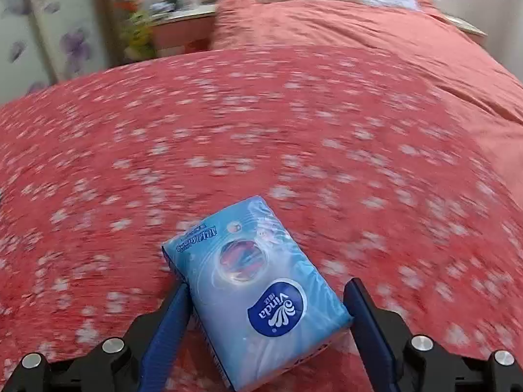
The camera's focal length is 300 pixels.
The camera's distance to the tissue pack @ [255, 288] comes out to 3.8 in.
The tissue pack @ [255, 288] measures 1.7 in across.
